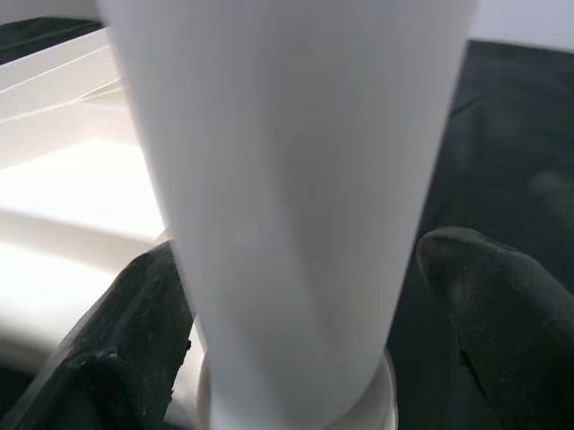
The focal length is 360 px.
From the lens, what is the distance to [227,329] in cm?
7.4

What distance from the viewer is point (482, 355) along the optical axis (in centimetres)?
7.3

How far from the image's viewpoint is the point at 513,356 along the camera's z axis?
0.214ft

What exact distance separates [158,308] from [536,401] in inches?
2.68

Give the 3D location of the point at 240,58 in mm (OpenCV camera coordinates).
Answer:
(-7, -25, 60)

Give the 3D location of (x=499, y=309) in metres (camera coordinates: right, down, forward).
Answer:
(0.041, 0.019, 0.069)

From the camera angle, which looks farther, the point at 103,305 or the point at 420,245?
the point at 420,245

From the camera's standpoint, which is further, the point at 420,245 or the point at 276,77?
the point at 420,245

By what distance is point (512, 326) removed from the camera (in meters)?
0.066

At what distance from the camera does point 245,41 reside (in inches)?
2.34

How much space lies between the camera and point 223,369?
7.7 cm

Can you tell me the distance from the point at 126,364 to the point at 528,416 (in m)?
0.069

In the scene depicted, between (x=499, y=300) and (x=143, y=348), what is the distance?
2.64 inches

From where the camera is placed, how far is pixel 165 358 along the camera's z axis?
7.2 centimetres

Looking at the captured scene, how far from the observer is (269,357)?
0.070 m

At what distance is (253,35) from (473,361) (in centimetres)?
7.8

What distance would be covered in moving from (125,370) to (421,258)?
0.073 m

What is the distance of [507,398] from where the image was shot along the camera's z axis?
0.217 feet

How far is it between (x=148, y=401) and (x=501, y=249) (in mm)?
78

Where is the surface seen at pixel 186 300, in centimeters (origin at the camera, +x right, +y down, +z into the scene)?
(-2.1, 1.9, 7.6)
